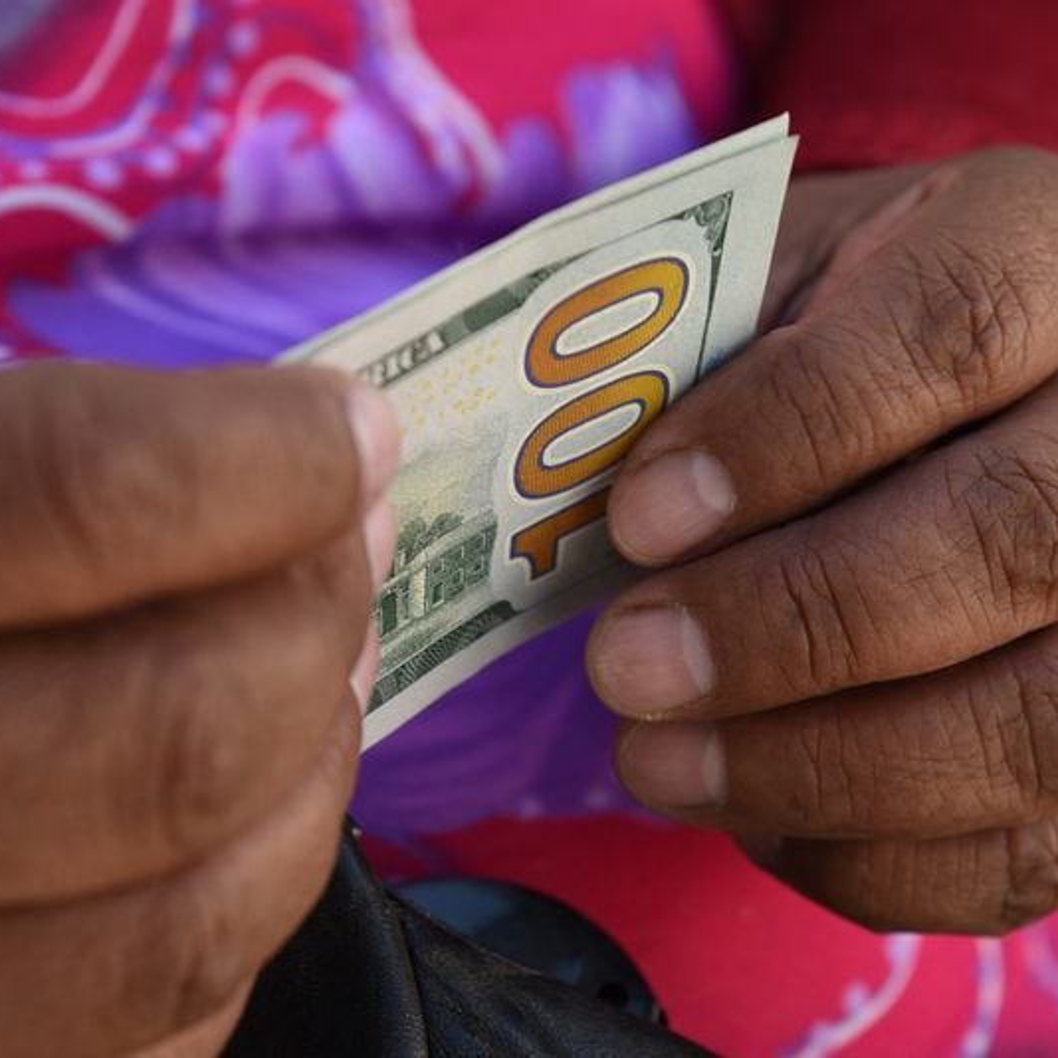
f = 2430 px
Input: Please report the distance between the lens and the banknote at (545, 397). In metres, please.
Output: Approximately 0.289m.
